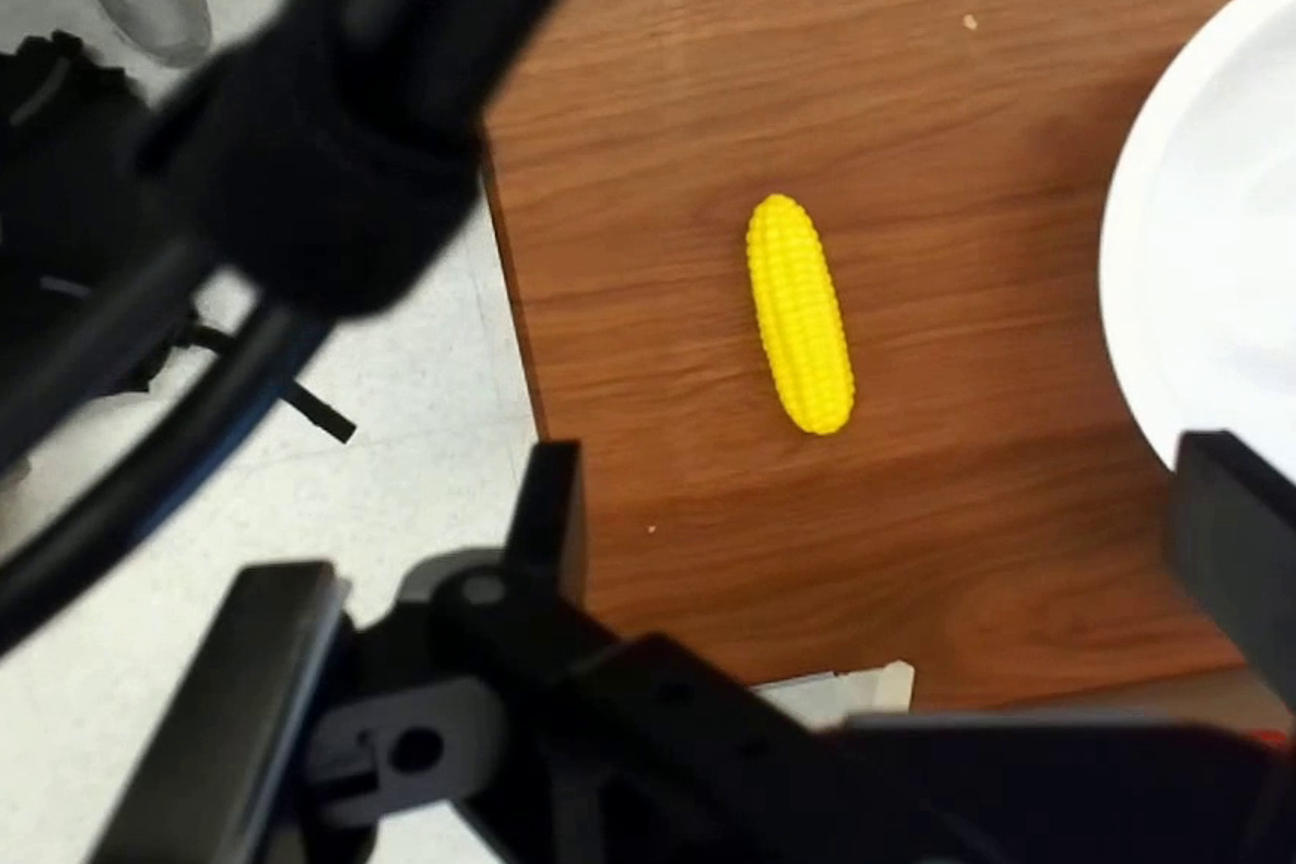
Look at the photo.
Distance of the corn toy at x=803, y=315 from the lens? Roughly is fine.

about 41cm

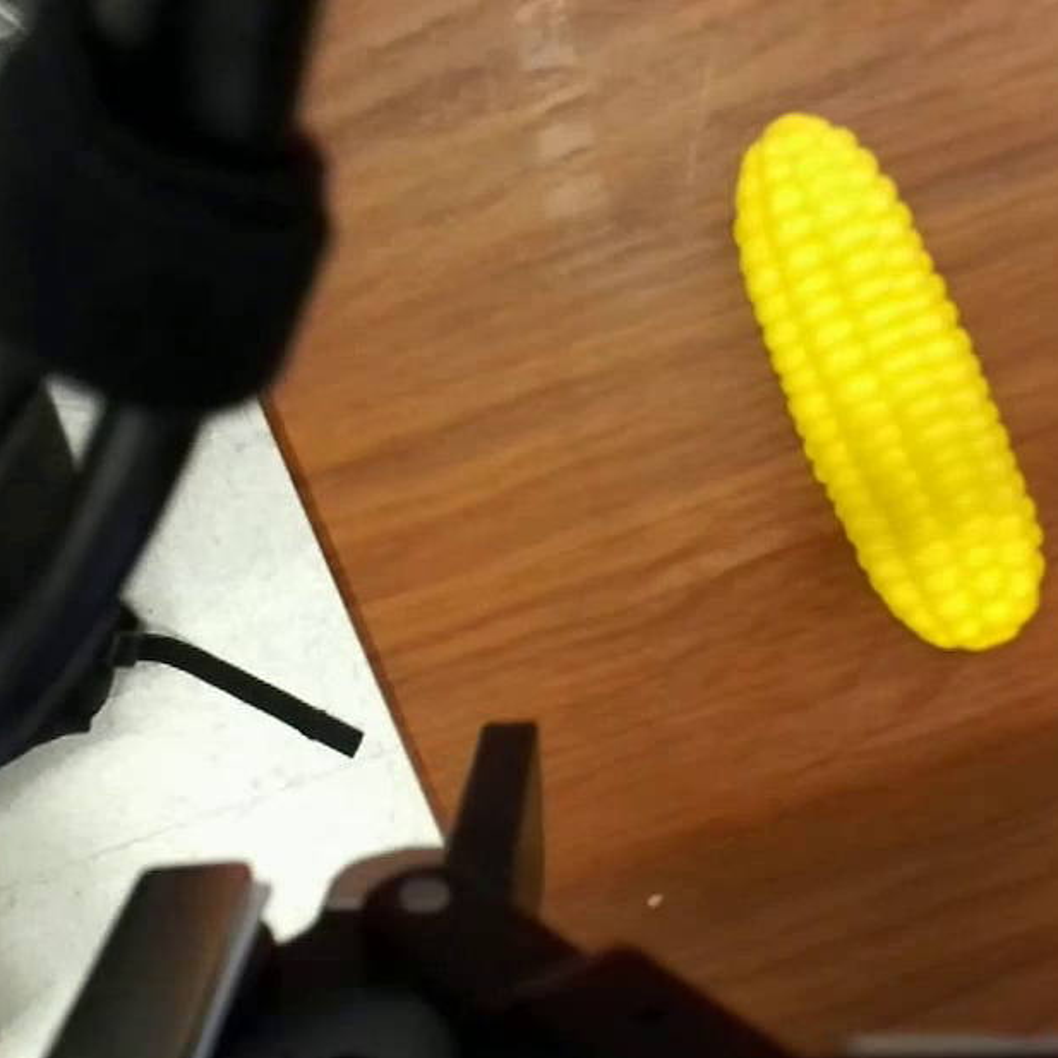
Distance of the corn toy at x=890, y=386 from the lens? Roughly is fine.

about 20cm

